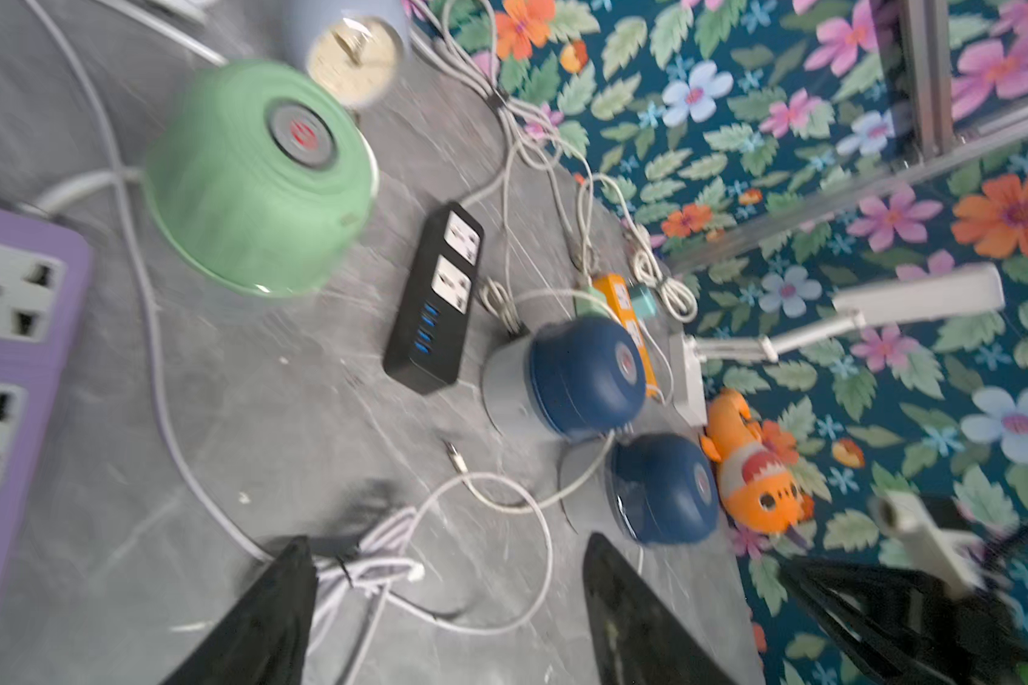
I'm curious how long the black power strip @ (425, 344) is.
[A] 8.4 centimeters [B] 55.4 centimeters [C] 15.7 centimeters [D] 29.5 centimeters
C
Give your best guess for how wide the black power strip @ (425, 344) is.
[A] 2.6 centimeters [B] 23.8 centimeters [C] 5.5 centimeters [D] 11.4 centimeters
C
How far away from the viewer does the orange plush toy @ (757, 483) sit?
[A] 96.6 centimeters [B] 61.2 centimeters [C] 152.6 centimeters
B
